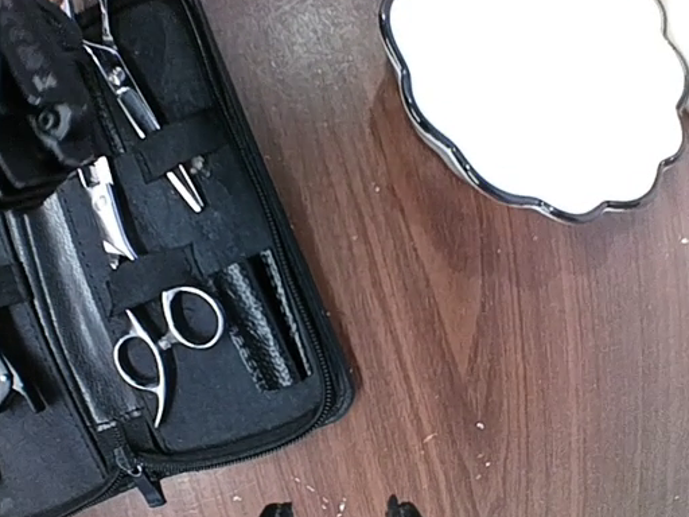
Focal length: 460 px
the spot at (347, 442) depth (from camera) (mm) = 192
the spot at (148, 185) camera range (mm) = 179
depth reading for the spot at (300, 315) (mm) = 182
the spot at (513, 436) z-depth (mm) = 197
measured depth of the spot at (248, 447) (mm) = 178
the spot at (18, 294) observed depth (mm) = 167
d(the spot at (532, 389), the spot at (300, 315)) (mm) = 114
